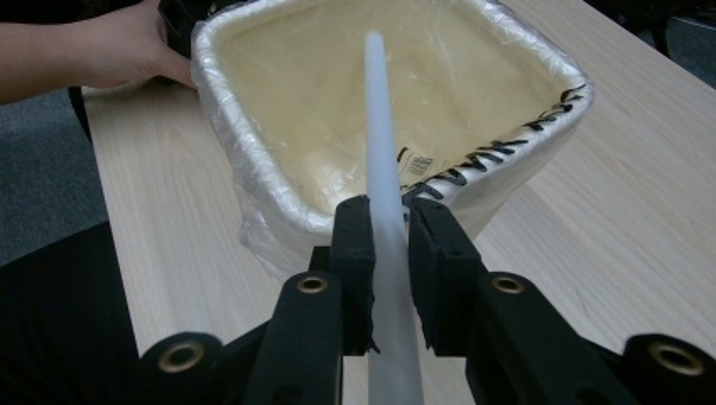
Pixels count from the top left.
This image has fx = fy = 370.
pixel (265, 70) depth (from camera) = 9.3 inches
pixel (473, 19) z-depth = 8.2 inches
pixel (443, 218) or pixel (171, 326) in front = pixel (443, 218)
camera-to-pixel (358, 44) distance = 10.3 inches
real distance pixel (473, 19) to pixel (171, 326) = 11.0 inches
